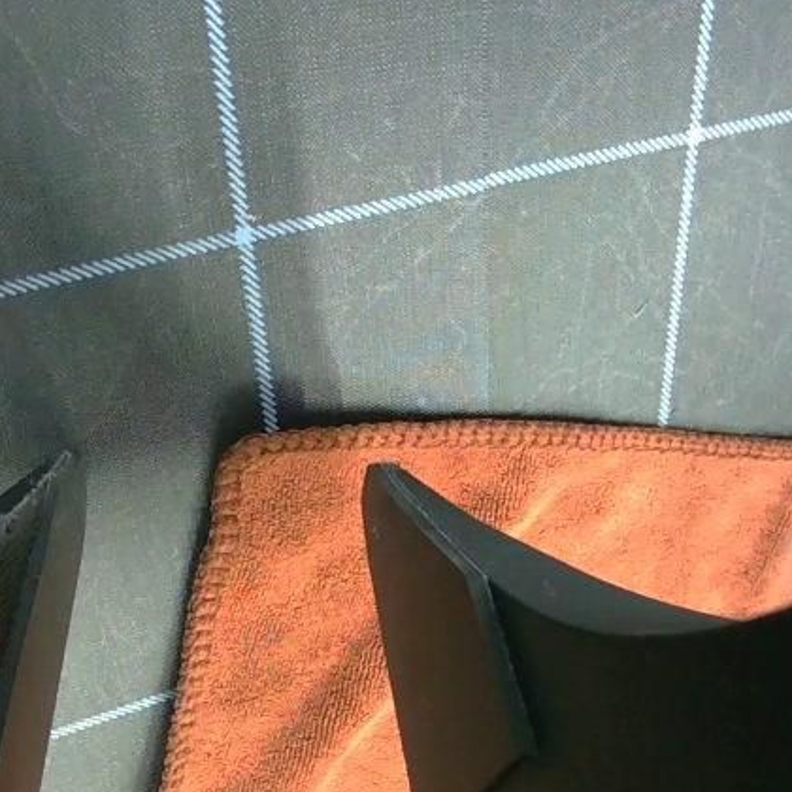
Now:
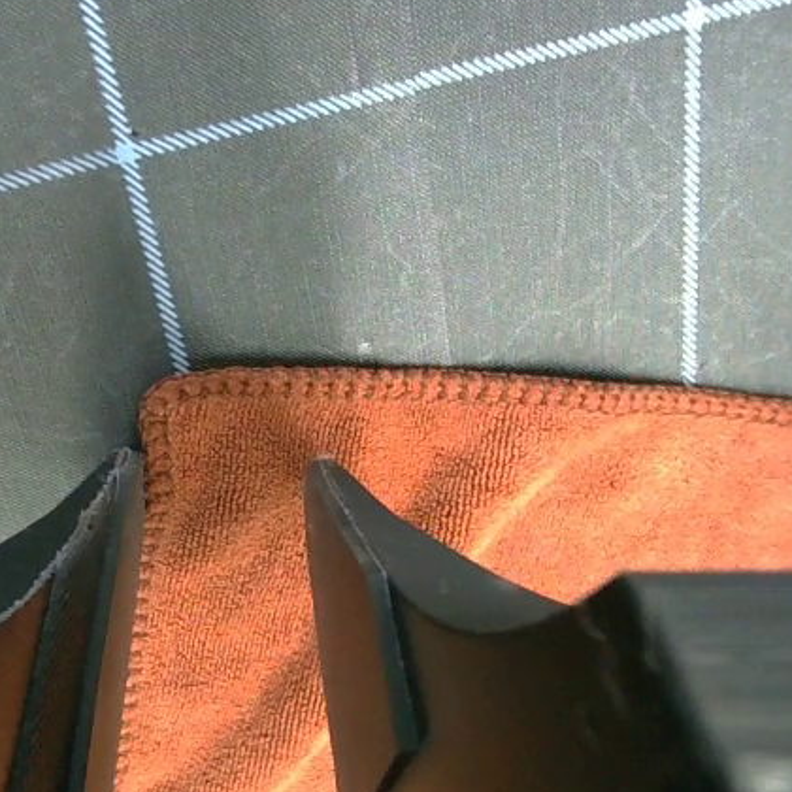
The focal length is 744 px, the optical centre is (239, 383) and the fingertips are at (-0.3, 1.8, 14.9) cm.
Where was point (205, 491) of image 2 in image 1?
[271, 532]
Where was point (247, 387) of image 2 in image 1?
[319, 443]
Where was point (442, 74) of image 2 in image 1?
[506, 175]
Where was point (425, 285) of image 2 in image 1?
[475, 349]
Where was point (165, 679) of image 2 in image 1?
[221, 698]
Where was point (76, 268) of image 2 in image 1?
[189, 337]
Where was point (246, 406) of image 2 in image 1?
[313, 457]
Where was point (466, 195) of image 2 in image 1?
[514, 275]
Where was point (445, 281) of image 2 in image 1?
[491, 346]
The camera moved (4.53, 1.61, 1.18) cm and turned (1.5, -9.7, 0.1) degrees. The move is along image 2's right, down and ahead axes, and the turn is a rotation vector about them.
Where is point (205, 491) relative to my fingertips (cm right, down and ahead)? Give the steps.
Same point in image 1: (271, 532)
Lens distortion: small
With the camera's turn undone = (271, 532) rotated by (-1.5, 9.7, -0.1) degrees = (400, 556)
Parallax in x = 400 - 205 = 195 px
Pixels from centre = 400 - 239 = 161 px
Depth = (focal length * move right - pixels from centre * move ahead) / parallax = (744 * 4.53 - 161 * 1.18) / 195 = (3370.32 - 189.98) / 195 = 3180.34 / 195 = 16.3 cm
Right of the camera = (x - centre x) * depth / focal length = (205 - 239) * 16.3 / 744 = -0.7 cm
Down from the camera = (y - centre y) * depth / focal length = (491 - 383) * 16.3 / 744 = 2.4 cm
Offset = (right, down, depth) - fingertips = (-0.7, 2.4, 16.3) - (-0.3, 1.8, 14.9) = (-0.4, 0.6, 1.4) cm
Between the fingers? maybe
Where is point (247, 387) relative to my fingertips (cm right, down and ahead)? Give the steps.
Same point in image 1: (319, 443)
Lens distortion: small
With the camera's turn undone = (319, 443) rotated by (-1.5, 9.7, -0.1) degrees = (451, 465)
Parallax in x = 451 - 247 = 204 px
Pixels from centre = 451 - 239 = 212 px
Depth = (focal length * move right - pixels from centre * move ahead) / parallax = (744 * 4.53 - 212 * 1.18) / 204 = (3370.32 - 250.16) / 204 = 3120.16 / 204 = 15.3 cm
Right of the camera = (x - centre x) * depth / focal length = (247 - 239) * 15.3 / 744 = 0.2 cm
Down from the camera = (y - centre y) * depth / focal length = (387 - 383) * 15.3 / 744 = 0.1 cm
Offset = (right, down, depth) - fingertips = (0.2, 0.1, 15.3) - (-0.3, 1.8, 14.9) = (0.5, -1.7, 0.4) cm
Between the fingers? no
